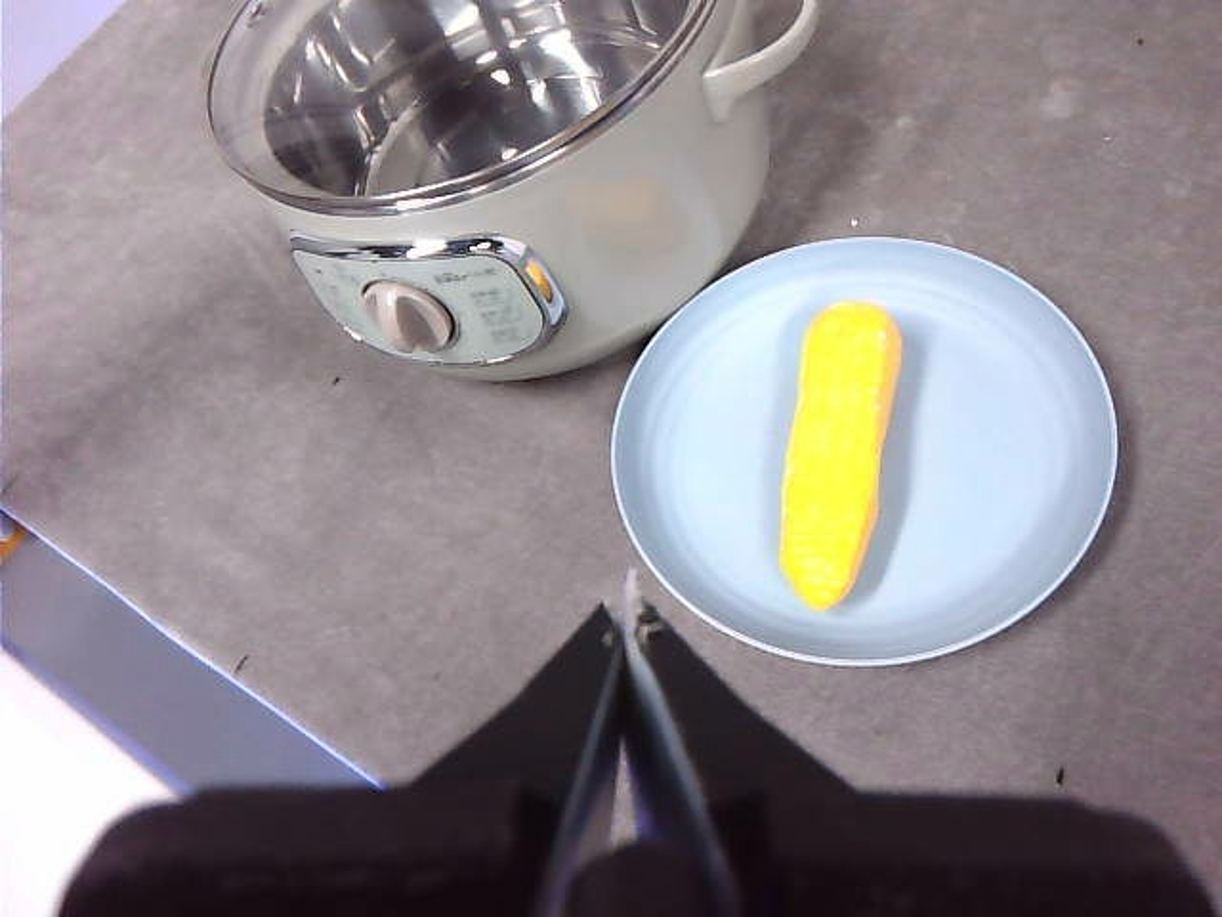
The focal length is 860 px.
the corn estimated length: 5 inches
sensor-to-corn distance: 13 inches
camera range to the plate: 15 inches
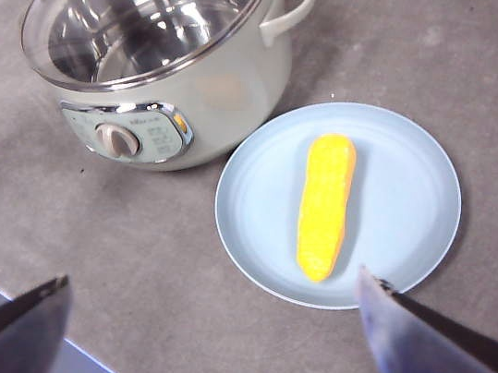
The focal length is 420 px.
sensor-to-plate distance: 14 inches
